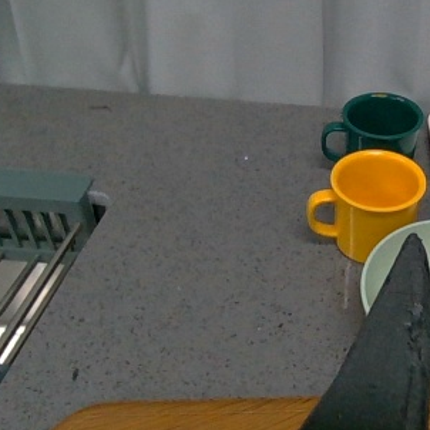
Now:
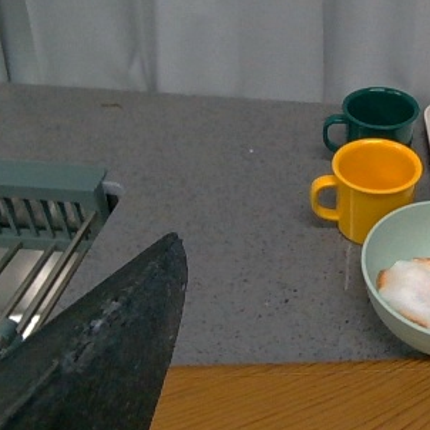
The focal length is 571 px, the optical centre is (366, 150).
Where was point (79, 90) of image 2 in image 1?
[67, 91]
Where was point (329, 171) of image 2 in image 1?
[327, 185]
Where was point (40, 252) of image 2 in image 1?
[24, 263]
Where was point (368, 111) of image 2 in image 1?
[369, 120]
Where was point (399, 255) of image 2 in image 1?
hidden
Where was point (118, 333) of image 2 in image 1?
on the gripper
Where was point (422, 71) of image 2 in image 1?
[426, 75]
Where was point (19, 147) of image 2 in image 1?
[2, 152]
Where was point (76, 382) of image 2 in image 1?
on the gripper
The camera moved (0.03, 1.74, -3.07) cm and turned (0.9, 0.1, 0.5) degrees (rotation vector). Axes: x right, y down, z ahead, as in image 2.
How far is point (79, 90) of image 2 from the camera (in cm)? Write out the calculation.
In image 1: (67, 91)
Lens distortion: small
Without the rotation = (67, 91) rotated by (-0.9, -0.1, -0.5) degrees = (66, 103)
Disparity in x = 66 - 79 = -13 px
Pixels from centre = 66 - 366 = -300 px
Depth = (focal length × move right - pixels from centre × move ahead) / disparity = (571 × 0.03 - (-300) × (-3.07)) / (-13) = (17.13 - 921) / (-13) = -903.87 / (-13) = 69.5 cm
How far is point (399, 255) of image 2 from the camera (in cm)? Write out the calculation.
In image 1: hidden, so can't triangulate
Estimated depth ≈ 45.0 cm
